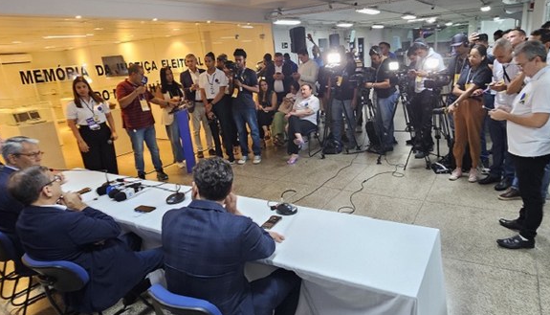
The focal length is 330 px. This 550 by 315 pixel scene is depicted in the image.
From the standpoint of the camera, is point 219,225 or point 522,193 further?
point 522,193

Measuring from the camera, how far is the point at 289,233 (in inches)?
72.5

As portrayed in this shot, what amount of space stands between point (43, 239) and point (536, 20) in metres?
8.88

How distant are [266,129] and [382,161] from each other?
256 cm

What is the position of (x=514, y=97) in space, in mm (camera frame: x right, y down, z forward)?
(2158, -547, 3043)

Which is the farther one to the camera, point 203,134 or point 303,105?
point 203,134

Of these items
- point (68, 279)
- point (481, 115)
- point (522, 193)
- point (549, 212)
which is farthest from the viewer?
point (481, 115)

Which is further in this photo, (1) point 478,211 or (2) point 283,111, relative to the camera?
(2) point 283,111

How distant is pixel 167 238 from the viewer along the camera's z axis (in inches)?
55.6

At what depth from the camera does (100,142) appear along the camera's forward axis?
408cm

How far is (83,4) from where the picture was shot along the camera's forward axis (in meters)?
4.34

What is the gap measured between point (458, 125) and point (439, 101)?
0.78 m

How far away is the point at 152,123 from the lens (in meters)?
4.72

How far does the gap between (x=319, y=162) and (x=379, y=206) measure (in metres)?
1.69

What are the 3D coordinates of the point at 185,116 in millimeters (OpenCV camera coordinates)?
(-1389, -637, 5085)

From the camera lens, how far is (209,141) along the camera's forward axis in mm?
5789

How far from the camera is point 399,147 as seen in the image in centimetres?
537

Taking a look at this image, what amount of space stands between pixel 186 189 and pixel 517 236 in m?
2.59

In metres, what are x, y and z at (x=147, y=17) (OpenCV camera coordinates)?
(-2.02, -2.22, 5.18)

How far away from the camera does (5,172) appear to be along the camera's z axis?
2141 mm

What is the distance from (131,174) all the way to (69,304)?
3615 mm

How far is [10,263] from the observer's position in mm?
3179

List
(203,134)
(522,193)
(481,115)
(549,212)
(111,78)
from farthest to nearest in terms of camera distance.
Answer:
1. (203,134)
2. (111,78)
3. (481,115)
4. (549,212)
5. (522,193)
